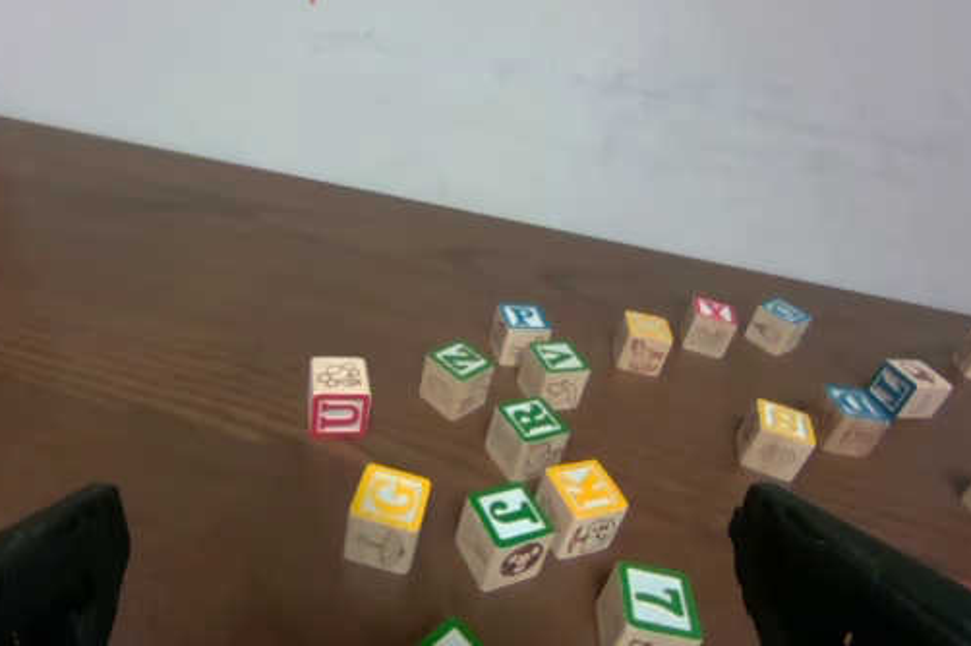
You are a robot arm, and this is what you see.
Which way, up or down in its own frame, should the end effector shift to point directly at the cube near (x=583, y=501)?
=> In the gripper's own frame, the vertical direction toward the cube near (x=583, y=501) is down.
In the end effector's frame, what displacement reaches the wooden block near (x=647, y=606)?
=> Getting the fingertips onto the wooden block near (x=647, y=606) requires moving 3.4 inches to the right, 5.6 inches down and 3.7 inches forward.
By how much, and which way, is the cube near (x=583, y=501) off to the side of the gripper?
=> The lateral shift required before the jaws line up with the cube near (x=583, y=501) is 2.8 inches to the right.
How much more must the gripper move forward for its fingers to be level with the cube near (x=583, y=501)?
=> In the pointing direction, the distance still to close between the jaws and the cube near (x=583, y=501) is 5.7 inches.
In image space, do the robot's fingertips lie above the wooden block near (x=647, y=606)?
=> Yes.
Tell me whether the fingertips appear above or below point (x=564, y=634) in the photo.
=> In the photo, the fingertips are above point (x=564, y=634).
